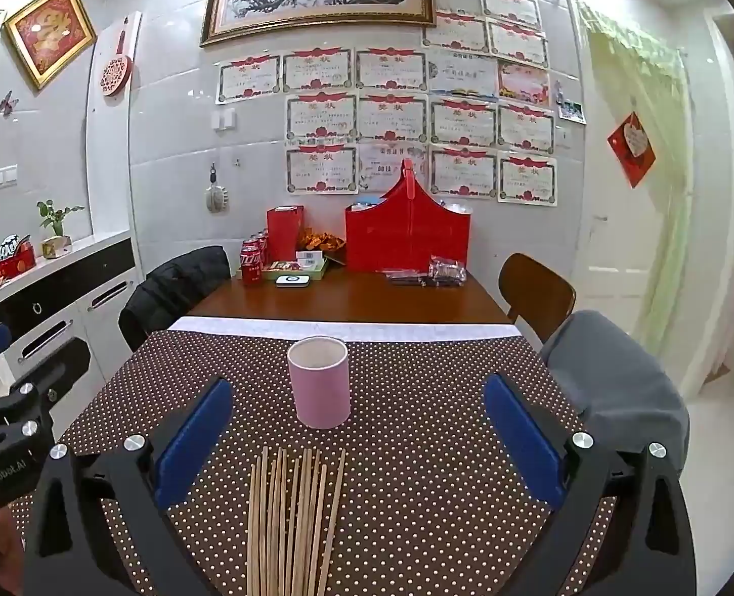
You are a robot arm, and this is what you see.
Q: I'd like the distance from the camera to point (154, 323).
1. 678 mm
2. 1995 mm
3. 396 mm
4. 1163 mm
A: 1. 678 mm
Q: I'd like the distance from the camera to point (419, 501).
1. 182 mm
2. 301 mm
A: 2. 301 mm
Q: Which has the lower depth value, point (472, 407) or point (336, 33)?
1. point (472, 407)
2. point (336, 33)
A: 1. point (472, 407)
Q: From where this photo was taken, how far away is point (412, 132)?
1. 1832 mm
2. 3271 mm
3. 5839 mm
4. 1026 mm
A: 4. 1026 mm
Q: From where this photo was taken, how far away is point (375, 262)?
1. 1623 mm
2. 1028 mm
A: 2. 1028 mm
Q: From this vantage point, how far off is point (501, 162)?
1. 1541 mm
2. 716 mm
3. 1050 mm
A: 3. 1050 mm
